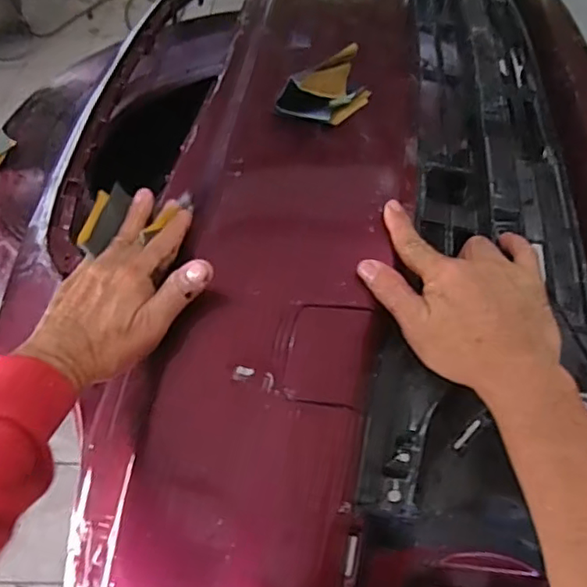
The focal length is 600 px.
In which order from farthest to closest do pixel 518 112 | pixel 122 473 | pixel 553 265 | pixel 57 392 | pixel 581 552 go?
pixel 518 112 > pixel 553 265 > pixel 122 473 > pixel 57 392 > pixel 581 552

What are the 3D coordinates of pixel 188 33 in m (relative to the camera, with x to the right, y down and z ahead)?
(-0.174, -0.430, 1.002)

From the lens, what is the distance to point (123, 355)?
423 millimetres

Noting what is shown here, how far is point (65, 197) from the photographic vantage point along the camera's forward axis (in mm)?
596

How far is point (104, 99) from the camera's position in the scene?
675mm

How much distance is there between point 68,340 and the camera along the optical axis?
1.364 feet

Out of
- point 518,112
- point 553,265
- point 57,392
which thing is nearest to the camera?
point 57,392

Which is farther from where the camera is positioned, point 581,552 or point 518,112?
point 518,112

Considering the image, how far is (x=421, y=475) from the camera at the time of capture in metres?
0.411

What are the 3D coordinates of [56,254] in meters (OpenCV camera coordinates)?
(-0.217, -0.035, 0.552)

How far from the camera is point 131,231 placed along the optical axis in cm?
49.8

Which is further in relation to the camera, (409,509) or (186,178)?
(186,178)

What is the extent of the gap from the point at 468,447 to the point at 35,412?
296mm

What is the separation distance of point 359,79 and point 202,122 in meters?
0.160

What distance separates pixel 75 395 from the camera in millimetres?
407

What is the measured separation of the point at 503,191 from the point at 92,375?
367 millimetres

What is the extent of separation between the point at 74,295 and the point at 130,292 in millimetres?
45

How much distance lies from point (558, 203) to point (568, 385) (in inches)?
9.09

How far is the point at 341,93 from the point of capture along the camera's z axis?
56.2 centimetres

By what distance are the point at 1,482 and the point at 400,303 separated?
278 mm

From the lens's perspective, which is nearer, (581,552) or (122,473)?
(581,552)

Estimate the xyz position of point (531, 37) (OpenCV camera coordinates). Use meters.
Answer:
(0.290, -0.312, 0.736)

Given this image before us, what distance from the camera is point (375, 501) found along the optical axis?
41.4 centimetres
